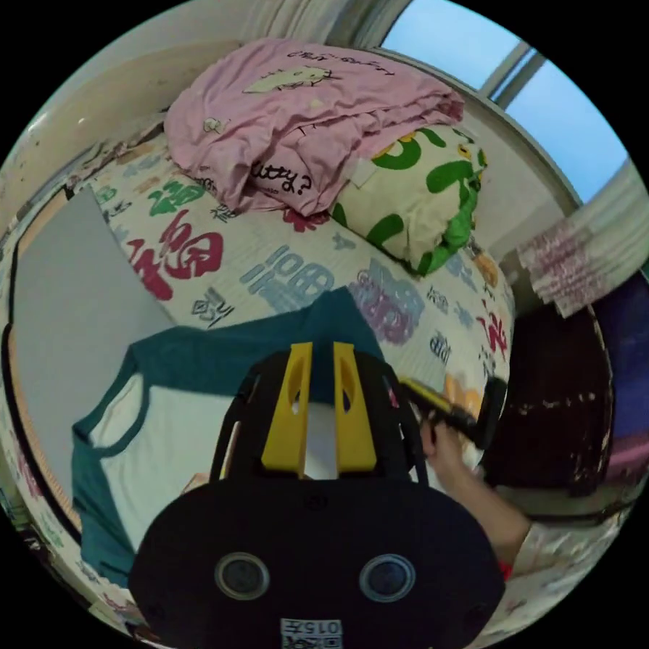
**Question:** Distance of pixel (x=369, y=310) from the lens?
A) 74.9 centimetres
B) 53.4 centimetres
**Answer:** B

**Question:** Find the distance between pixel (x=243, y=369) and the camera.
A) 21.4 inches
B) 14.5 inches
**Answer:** B

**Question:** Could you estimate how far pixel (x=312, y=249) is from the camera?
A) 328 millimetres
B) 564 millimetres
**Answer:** B

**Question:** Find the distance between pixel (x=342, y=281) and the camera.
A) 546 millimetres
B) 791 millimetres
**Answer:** A

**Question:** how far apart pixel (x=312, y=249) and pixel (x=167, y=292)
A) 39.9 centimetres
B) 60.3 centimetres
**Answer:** A

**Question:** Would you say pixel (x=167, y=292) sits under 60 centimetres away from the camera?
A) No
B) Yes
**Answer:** B

